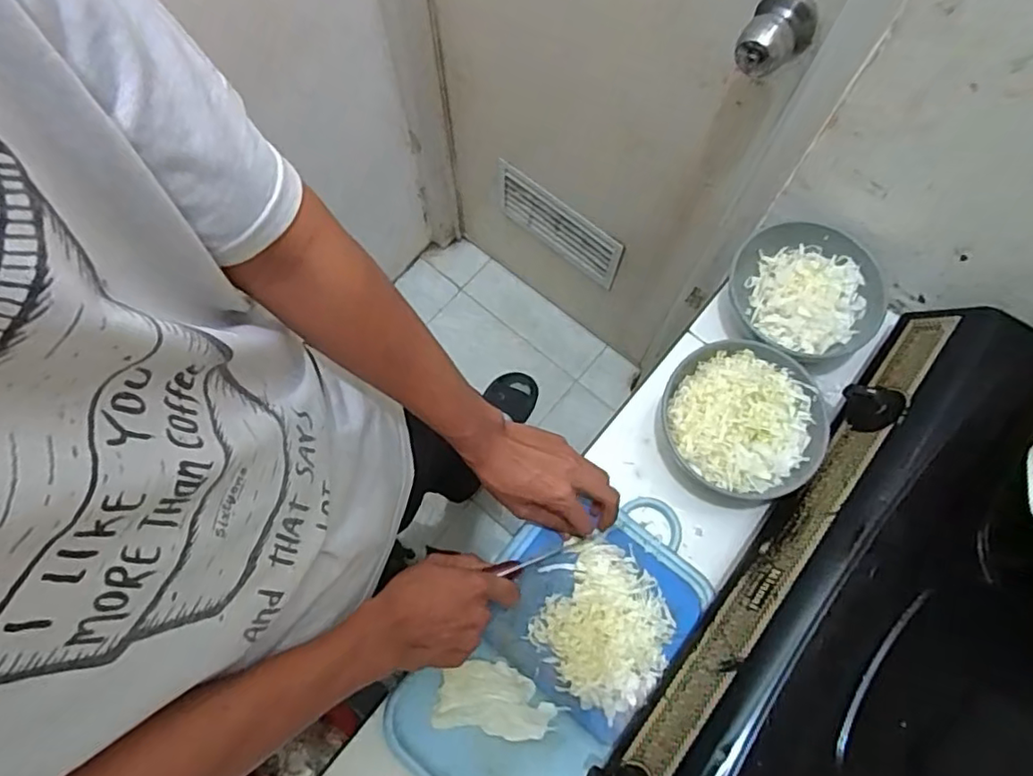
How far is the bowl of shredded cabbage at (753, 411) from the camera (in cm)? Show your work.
Edge pixels: (656, 422), (828, 422)
Real span ≈ 17.7 cm
Span in the image = 828 - 656 = 172 px
Focal length ≈ 610 px
Distance = focal length × real span / span in the image = 610 × 17.7 / 172 = 62.8 cm
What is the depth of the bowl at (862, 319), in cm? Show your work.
Edge pixels: (728, 292), (884, 292)
Real span ≈ 17.1 cm
Span in the image = 884 - 728 = 156 px
Distance = focal length × real span / span in the image = 610 × 17.1 / 156 = 66.9 cm
